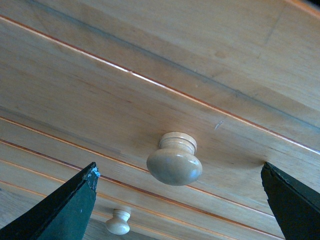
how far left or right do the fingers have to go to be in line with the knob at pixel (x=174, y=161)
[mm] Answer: 2 left
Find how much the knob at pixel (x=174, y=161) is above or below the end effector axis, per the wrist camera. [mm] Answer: 15 up
